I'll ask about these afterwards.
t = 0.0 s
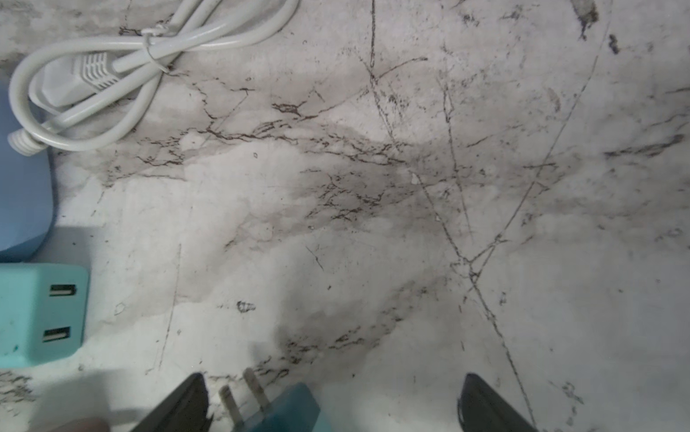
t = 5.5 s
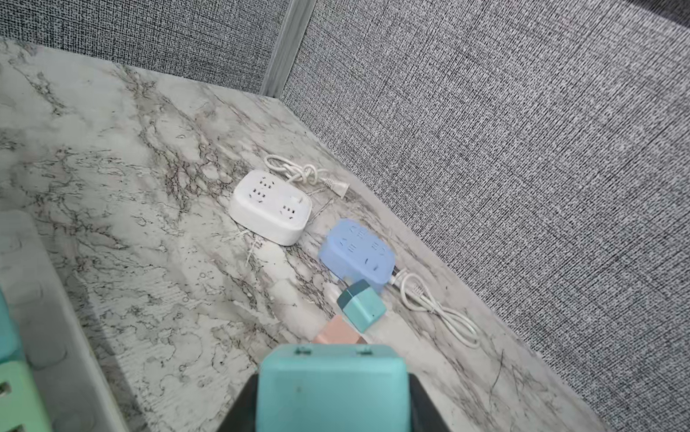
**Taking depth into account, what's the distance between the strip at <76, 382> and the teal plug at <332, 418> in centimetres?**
Straight line: 17.4 cm.

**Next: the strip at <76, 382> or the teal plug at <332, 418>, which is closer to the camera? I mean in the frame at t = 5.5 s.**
The teal plug is closer.

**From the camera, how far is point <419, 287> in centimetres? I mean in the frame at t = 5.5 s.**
45.2 cm.

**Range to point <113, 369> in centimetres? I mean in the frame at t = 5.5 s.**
I'd say 19.6 cm.

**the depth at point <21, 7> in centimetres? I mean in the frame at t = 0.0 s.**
Somewhere near 18.7 cm.

